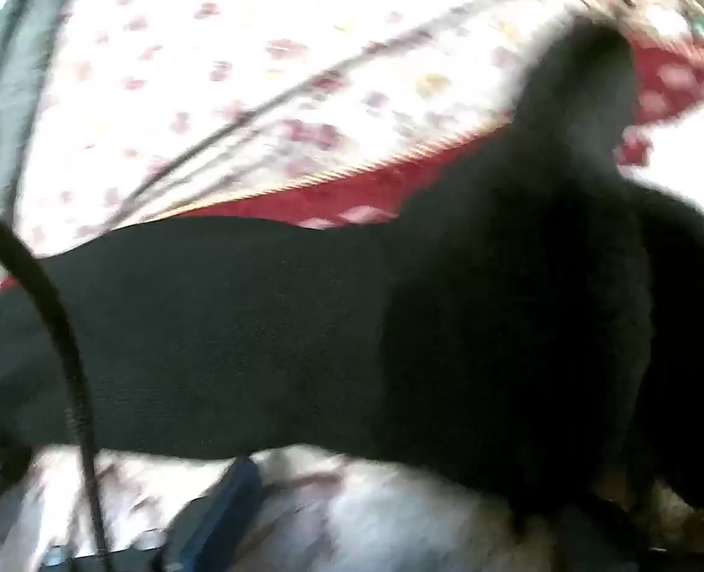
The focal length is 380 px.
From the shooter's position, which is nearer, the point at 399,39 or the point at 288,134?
the point at 399,39

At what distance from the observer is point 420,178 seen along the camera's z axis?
277 mm

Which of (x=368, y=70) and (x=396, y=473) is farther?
(x=368, y=70)

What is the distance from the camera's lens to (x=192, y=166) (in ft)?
1.14

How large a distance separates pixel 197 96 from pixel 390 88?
0.19 m

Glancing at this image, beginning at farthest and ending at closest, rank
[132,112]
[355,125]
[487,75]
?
[132,112] → [355,125] → [487,75]

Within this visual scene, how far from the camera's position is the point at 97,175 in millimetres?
373

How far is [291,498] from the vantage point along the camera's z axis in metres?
0.10

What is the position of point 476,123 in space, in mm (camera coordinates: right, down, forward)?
(98, -140, 285)

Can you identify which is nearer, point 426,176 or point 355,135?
point 426,176

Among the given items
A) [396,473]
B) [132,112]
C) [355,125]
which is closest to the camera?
[396,473]

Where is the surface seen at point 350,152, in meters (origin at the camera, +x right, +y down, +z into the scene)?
(-0.003, -0.119, 0.321)

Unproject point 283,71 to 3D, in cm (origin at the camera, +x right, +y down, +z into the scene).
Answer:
(-6.6, -19.8, 30.4)

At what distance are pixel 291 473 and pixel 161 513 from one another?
0.06 metres

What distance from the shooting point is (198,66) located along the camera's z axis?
1.067 ft

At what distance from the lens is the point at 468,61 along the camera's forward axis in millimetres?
268

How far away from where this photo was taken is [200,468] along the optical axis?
124 millimetres

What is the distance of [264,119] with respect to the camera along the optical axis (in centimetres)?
31.8

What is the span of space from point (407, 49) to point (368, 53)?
0.108 feet

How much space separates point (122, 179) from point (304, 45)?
0.787 ft

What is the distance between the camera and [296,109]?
0.31m

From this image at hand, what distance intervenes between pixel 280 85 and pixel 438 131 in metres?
0.14

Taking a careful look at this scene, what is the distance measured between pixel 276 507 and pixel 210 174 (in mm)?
327
